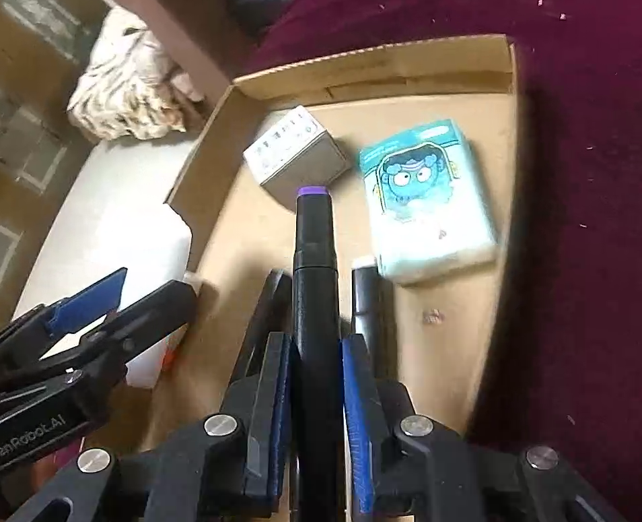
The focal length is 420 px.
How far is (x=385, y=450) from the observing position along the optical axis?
76 mm

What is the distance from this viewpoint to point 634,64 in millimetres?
166

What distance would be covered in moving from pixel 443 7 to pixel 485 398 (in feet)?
0.883

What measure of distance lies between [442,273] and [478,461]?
0.118 metres

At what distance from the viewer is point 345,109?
0.261 m

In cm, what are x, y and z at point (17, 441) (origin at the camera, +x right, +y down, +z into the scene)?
(-9.7, 6.0, 9.7)

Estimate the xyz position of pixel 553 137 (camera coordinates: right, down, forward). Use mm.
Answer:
(121, -62, 182)

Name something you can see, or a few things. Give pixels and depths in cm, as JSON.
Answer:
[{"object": "tray", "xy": [384, 70], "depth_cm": 22.5}, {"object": "small grey box", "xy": [297, 161], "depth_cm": 21.5}, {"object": "teal tissue pack", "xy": [428, 205], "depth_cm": 17.9}]

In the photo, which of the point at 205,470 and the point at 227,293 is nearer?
the point at 205,470

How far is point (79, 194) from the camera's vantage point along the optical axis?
241.4 centimetres

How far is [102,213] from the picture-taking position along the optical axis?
2084 mm

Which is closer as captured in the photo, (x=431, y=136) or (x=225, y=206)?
(x=431, y=136)

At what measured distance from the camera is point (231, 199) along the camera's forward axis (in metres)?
0.282

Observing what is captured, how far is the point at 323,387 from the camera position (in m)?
0.109

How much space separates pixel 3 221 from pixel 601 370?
3135 millimetres

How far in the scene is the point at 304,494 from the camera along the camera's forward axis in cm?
9.5

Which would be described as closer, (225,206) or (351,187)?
(351,187)

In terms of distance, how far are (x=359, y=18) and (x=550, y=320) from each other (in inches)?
10.78
